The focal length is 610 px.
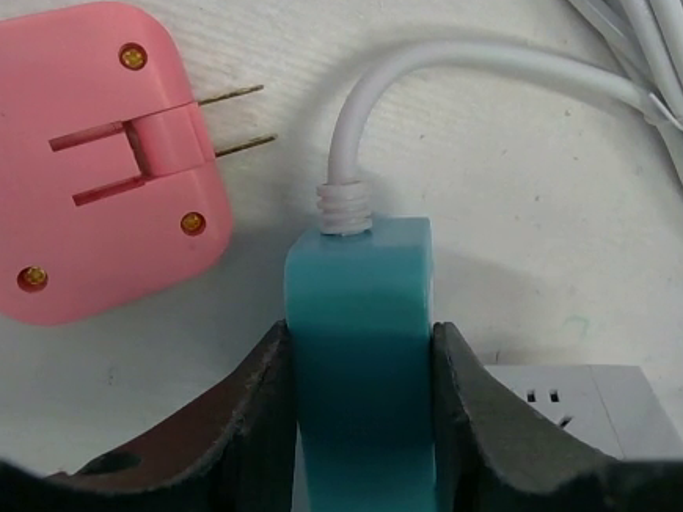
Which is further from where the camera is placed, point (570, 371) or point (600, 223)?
point (600, 223)

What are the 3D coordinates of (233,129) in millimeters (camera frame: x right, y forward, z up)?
(-28, 163, 33)

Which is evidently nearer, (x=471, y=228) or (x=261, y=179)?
(x=261, y=179)

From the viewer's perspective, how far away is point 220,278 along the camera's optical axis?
0.171 metres

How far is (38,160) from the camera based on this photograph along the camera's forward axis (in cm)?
13.5

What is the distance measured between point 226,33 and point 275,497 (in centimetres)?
11.1

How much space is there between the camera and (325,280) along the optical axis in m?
0.131

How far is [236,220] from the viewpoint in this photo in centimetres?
16.9

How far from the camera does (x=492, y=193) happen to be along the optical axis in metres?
0.197

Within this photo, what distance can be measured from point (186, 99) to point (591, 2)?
12.8 centimetres

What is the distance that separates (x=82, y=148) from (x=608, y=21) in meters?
0.157

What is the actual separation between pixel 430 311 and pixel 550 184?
0.094m

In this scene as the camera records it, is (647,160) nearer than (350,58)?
No

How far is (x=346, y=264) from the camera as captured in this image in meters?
0.130

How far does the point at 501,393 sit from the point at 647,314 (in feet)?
0.552

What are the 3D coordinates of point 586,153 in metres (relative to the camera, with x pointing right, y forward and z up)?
(0.086, 0.207, 0.036)

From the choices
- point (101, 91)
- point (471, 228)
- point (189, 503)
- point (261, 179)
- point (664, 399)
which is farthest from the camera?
point (664, 399)

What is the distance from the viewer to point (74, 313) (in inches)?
5.70

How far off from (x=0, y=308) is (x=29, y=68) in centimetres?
5.1

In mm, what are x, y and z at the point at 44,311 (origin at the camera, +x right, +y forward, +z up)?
(-65, 143, -12)

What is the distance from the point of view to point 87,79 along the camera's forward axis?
13.5cm

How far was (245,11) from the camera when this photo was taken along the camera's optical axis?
0.518 ft

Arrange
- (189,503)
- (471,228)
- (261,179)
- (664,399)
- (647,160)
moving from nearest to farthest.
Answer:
(189,503) → (261,179) → (471,228) → (647,160) → (664,399)
